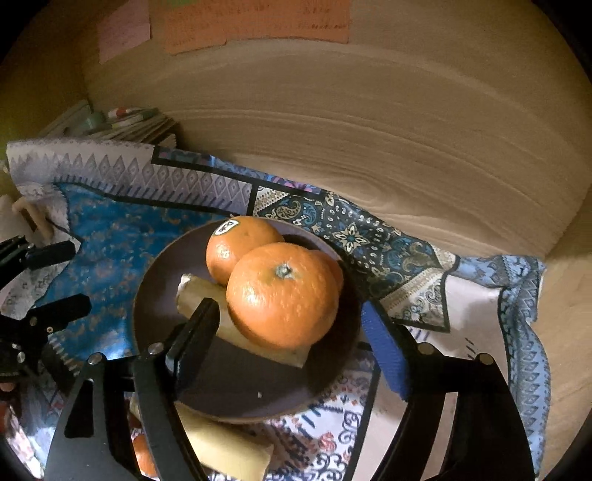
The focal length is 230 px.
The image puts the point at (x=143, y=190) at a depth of 0.206 m.
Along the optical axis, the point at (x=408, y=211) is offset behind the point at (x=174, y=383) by 0.163 m.
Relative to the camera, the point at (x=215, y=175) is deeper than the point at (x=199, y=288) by 0.083 m.
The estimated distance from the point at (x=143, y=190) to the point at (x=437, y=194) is 0.309 m.
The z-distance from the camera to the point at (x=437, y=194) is 0.194 m.
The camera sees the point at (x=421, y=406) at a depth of 0.045 m.
